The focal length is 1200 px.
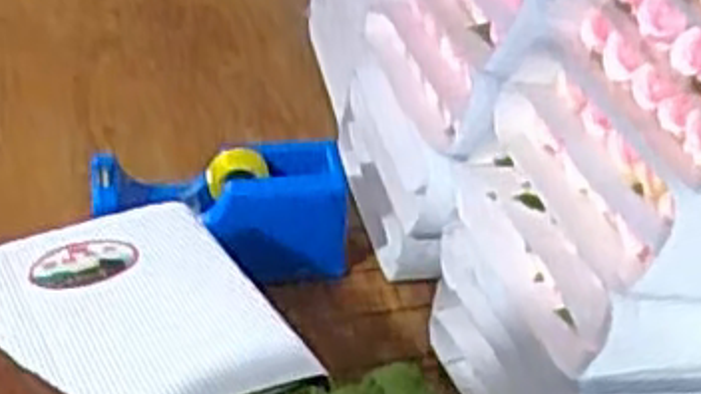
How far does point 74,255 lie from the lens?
75.3 centimetres

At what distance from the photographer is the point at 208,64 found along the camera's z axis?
3.973 feet

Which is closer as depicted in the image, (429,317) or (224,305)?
(224,305)

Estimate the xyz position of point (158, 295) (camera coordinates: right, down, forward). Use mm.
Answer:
(-116, 60, 728)

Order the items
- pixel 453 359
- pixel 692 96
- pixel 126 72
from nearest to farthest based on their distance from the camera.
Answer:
pixel 692 96
pixel 453 359
pixel 126 72

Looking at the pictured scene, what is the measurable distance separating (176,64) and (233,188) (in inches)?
12.89

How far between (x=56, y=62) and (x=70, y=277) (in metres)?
0.526

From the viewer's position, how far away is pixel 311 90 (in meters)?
1.149

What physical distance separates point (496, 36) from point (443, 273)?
6.90 inches

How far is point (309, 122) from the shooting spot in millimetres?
1123

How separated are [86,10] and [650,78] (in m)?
0.683

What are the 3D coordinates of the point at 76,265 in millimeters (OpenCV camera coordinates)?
(-171, 43, 750)

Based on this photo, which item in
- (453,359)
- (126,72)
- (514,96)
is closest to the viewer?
(514,96)

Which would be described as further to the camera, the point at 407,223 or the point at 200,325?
the point at 407,223

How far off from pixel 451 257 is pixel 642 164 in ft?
0.645

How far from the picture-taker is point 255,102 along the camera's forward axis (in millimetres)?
1175

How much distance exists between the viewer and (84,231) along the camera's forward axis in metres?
0.766

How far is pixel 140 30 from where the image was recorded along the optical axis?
3.942 feet

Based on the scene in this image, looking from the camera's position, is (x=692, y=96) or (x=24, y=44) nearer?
(x=692, y=96)

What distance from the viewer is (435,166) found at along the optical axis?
33.71 inches

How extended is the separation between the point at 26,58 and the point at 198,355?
62.9 centimetres

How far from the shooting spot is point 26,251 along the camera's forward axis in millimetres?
754

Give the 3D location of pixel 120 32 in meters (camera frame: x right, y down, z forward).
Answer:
(-0.230, -0.165, 1.199)
